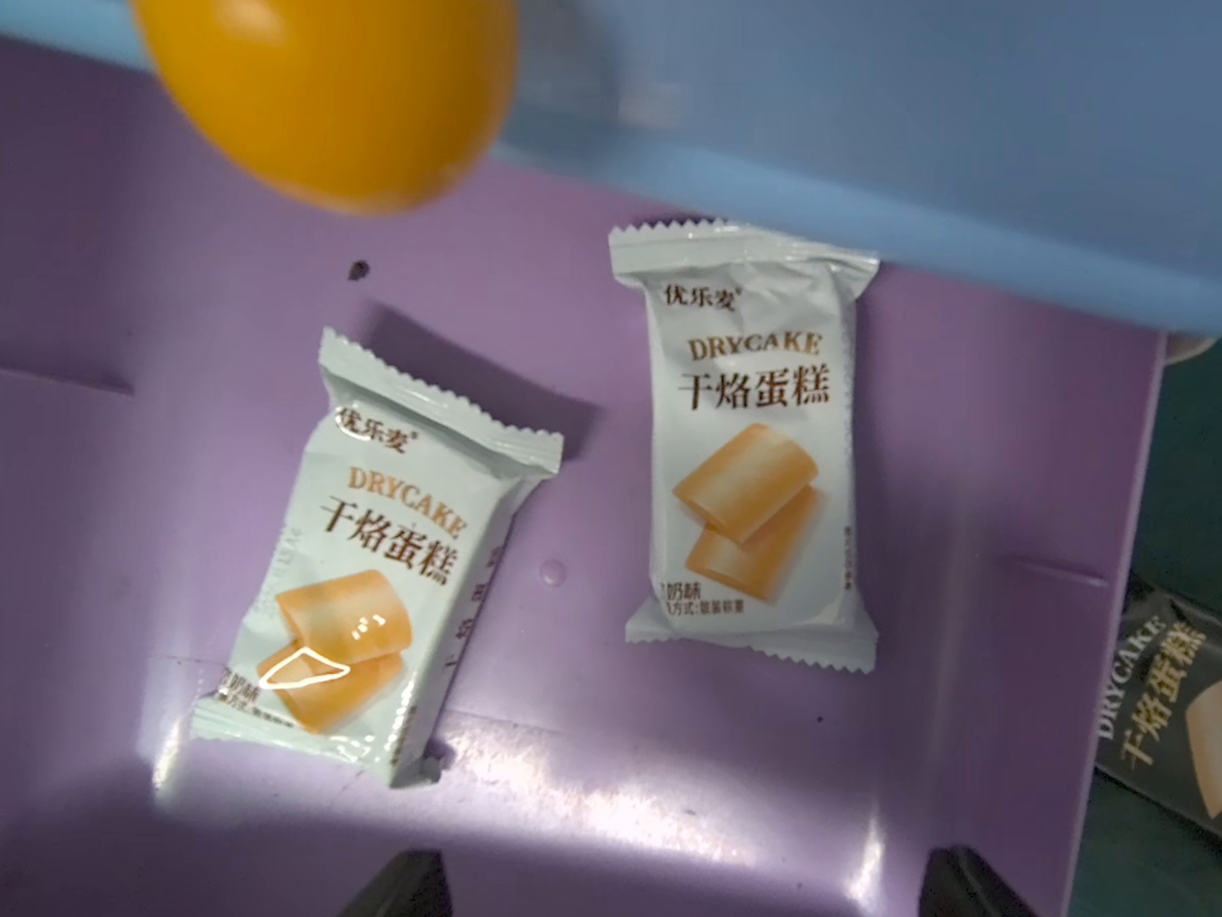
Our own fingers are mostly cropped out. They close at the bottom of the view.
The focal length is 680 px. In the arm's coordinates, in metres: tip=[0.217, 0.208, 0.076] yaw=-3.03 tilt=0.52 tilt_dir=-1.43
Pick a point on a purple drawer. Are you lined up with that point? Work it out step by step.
Purple drawer: at (685, 812)
Going straight down, the gripper lands at: (680, 765)
Gap right in the image ≈ 0.001 m
Gap up in the image ≈ -0.010 m
Image right, in the arm's axes = (cos(yaw), sin(yaw)) = (cos(-3.03), sin(-3.03)) = (-0.994, -0.111)
Image up, in the arm's axes = (-sin(yaw), cos(yaw)) = (0.111, -0.994)
Move = gap right × image right + gap up × image up = 0.001 × (-0.994, -0.111) + (-0.010) × (0.111, -0.994) = (-0.002, 0.010) m
New position = tip + move = (0.217, 0.208) + (-0.002, 0.010) = (0.215, 0.218) m
Distance to move = √((-0.002)² + 0.010²) = 0.010 m
Lined up (within 0.02 m)? 0.010 < 0.02, so yes
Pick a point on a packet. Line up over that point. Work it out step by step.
Packet: at (417, 477)
Going straight down, the gripper lands at: (680, 765)
Gap right in the image ≈ -0.057 m
Gap up in the image ≈ 0.062 m
Image right, in the arm's axes = (cos(yaw), sin(yaw)) = (cos(-3.03), sin(-3.03)) = (-0.994, -0.111)
Image up, in the arm's axes = (-sin(yaw), cos(yaw)) = (0.111, -0.994)
Move = gap right × image right + gap up × image up = -0.057 × (-0.994, -0.111) + 0.062 × (0.111, -0.994) = (0.064, -0.055) m
New position = tip + move = (0.217, 0.208) + (0.064, -0.055) = (0.281, 0.153) m
Distance to move = √(0.064² + (-0.055)²) = 0.084 m
Lined up before moving (within 0.02 m)? 0.084 ≥ 0.02, so no
